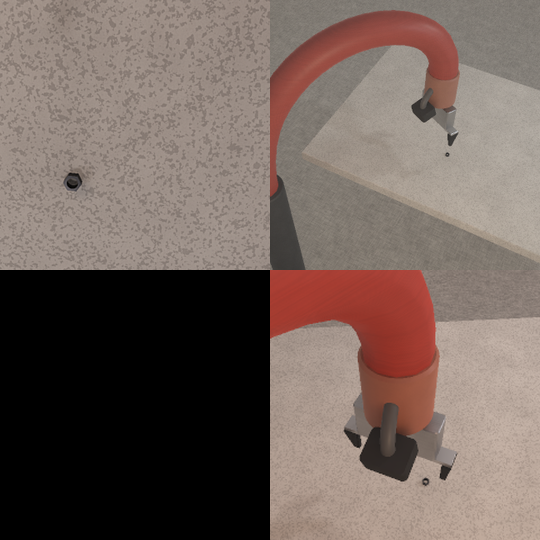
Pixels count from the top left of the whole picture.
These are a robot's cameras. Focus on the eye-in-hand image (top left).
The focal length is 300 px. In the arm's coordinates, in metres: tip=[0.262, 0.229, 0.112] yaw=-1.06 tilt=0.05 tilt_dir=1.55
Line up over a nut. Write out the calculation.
Nut: pixel (70, 186)
Going straight down, the gripper lands at: (130, 141)
Gap right in the image ≈ -0.035 m
Gap up in the image ≈ -0.028 m
Image right, in the arm's axes = (cos(yaw), sin(yaw)) = (cos(-1.06), sin(-1.06)) = (0.489, -0.872)
Image up, in the arm's axes = (-sin(yaw), cos(yaw)) = (0.872, 0.489)
Move = gap right × image right + gap up × image up = -0.035 × (0.489, -0.872) + (-0.028) × (0.872, 0.489) = (-0.042, 0.017) m
Goal = tip + move = (0.262, 0.229) + (-0.042, 0.017) = (0.220, 0.246) m
Length of the move = √((-0.042)² + 0.017²) = 0.045 m
Lined up before the move (within 0.02 m)? 0.045 ≥ 0.02, so no
